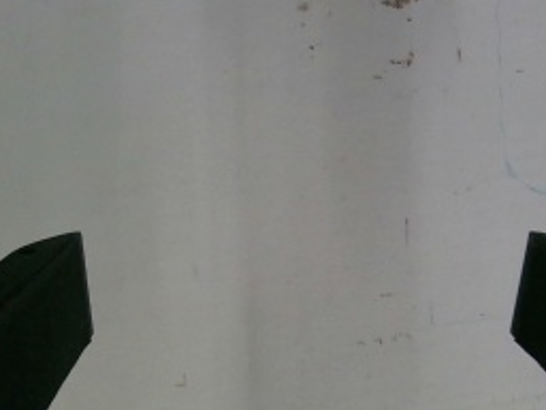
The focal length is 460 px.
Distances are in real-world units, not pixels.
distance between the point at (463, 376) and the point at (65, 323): 26.4 centimetres
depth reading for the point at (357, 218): 27.0 centimetres
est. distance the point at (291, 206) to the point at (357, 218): 4.0 centimetres
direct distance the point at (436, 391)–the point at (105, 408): 19.4 centimetres
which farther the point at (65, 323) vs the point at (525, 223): the point at (525, 223)
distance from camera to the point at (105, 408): 25.0 centimetres
